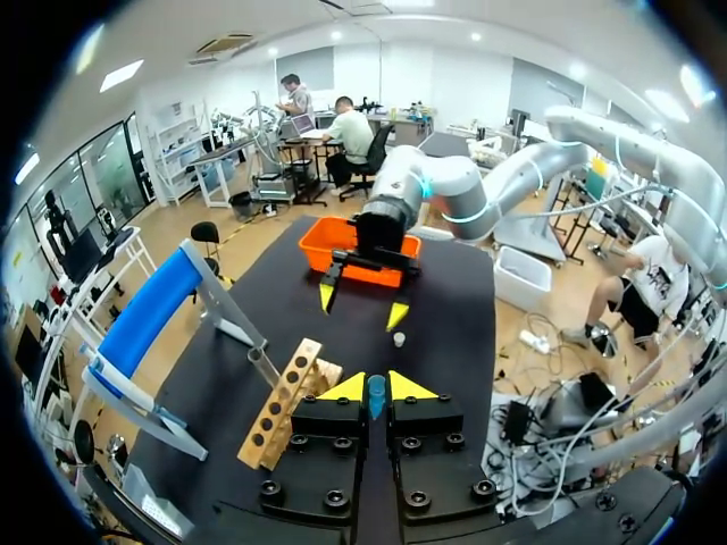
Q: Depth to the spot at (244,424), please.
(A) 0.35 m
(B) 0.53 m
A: A
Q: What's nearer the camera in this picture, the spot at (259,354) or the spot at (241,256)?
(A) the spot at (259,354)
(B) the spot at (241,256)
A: A
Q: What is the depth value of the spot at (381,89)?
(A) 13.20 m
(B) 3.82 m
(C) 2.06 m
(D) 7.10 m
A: B
